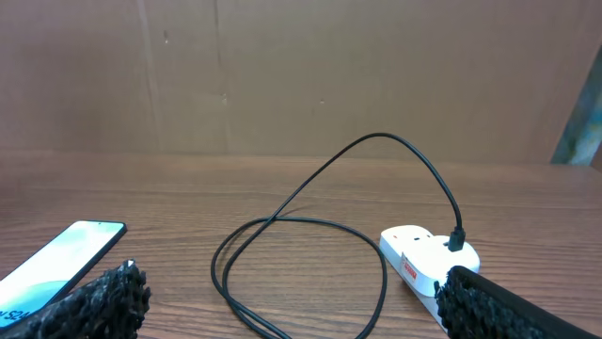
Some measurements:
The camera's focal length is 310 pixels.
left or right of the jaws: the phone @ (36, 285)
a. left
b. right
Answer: a.
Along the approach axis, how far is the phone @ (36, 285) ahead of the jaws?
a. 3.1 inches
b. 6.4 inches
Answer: b.
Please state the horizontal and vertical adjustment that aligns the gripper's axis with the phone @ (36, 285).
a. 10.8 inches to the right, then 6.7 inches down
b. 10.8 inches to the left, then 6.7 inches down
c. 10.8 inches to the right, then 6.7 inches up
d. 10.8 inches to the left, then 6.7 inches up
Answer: b.
